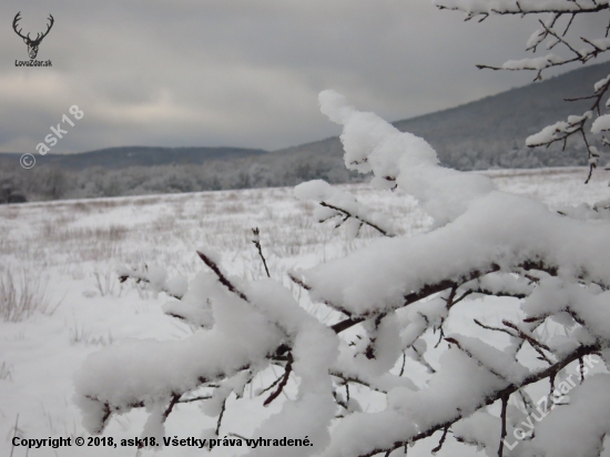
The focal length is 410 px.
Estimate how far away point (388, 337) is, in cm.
32.4
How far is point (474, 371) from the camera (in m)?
0.35
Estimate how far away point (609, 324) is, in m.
0.33
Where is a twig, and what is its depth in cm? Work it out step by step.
Position in the image: (356, 217)
Opposite edges: (319, 202), (393, 235)
Size in the image = sqrt((393 - 319)^2 + (235 - 202)^2) = 81 px
Physical size ≈ 8.0 cm
Distance from the camera = focal length * physical size / size in the image = 410 * 8.0 / 81 = 40.5 cm
